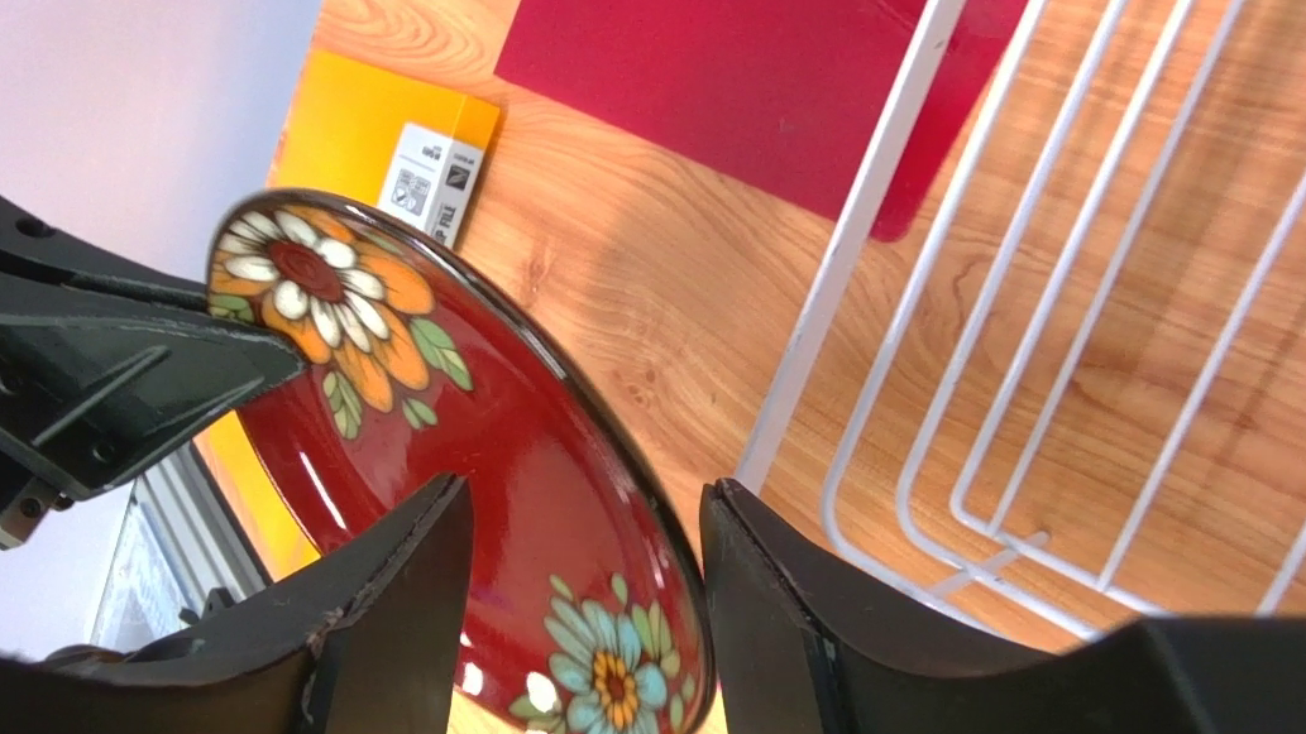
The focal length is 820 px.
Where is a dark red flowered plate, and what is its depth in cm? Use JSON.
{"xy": [439, 391], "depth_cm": 17.9}
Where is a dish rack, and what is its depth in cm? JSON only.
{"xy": [1001, 559], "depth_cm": 24.6}
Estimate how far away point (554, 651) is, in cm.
19.6
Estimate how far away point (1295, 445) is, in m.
0.202
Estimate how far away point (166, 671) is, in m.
0.062
